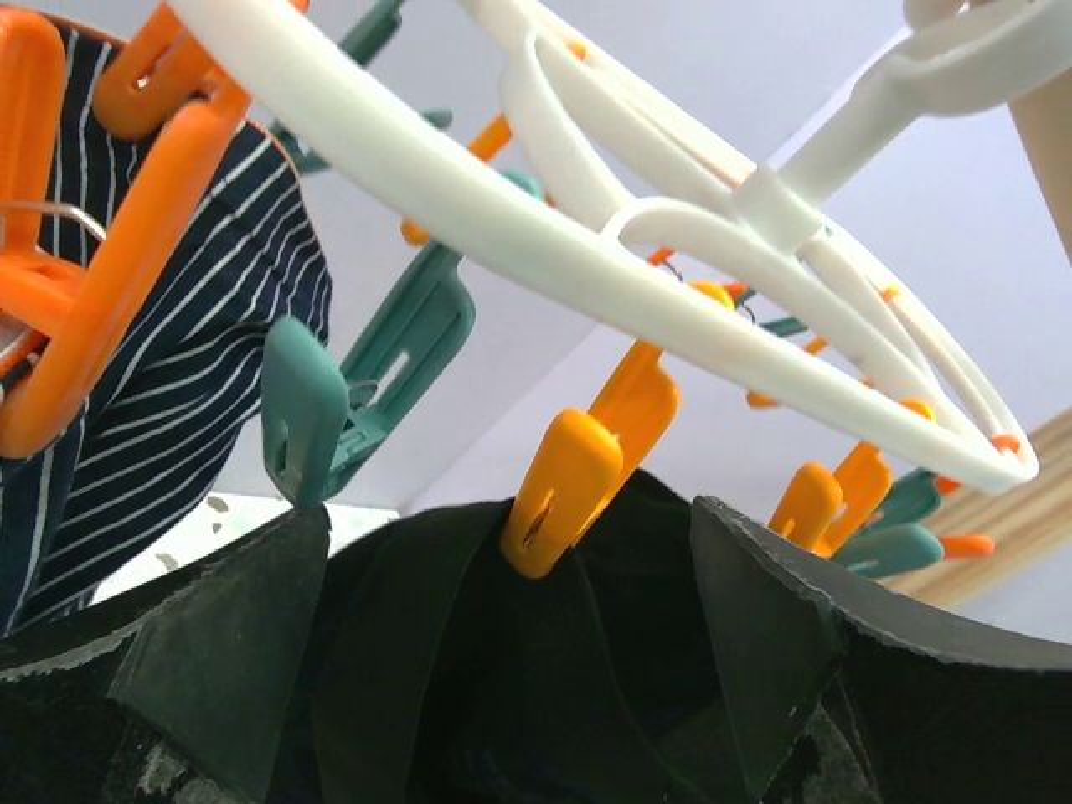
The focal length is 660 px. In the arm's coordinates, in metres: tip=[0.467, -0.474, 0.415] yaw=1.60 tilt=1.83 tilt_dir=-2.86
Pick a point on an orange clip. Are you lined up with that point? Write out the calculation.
Orange clip: pixel (570, 486)
Going straight down, the gripper lands at: (510, 515)
Gap right in the image: about -0.003 m
Gap up in the image: about -0.017 m (measured in the arm's xy plane; from this camera angle, the point appears above the landing spot)
Image right, in the arm's axes = (cos(yaw), sin(yaw)) = (cos(1.60), sin(1.60)) = (-0.029, 1.000)
Image up, in the arm's axes = (-sin(yaw), cos(yaw)) = (-1.000, -0.029)
Move = gap right * image right + gap up * image up = -0.003 * (-0.029, 1.000) + (-0.017) * (-1.000, -0.029) = (0.017, -0.003) m
New position = tip + move = (0.467, -0.474) + (0.017, -0.003) = (0.484, -0.477) m
Distance to move = sqrt(0.017^2 + (-0.003)^2) = 0.017 m
Lined up (within 0.02 m)? 0.017 < 0.02, so yes
